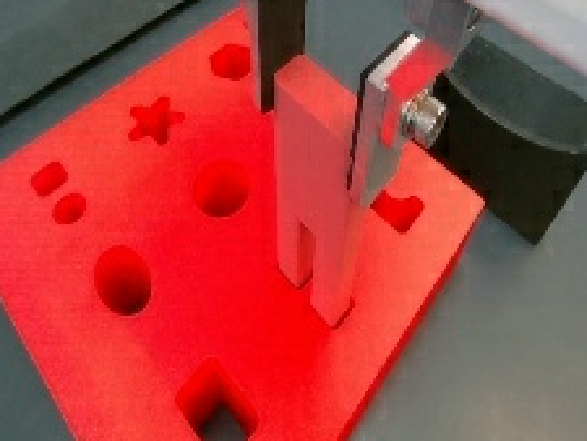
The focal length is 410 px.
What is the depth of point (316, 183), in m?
0.153
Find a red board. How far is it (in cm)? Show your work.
Location: (129, 246)
Edges: (18, 154), (360, 407)
Size in the image = √((360 − 18)² + (407 − 154)²) = 425 px
Physical size ≈ 23.1 cm
Depth = focal length × physical size ÷ size in the image = 410 × 23.1 ÷ 425 = 22.3 cm
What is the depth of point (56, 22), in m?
0.344
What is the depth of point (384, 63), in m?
0.108
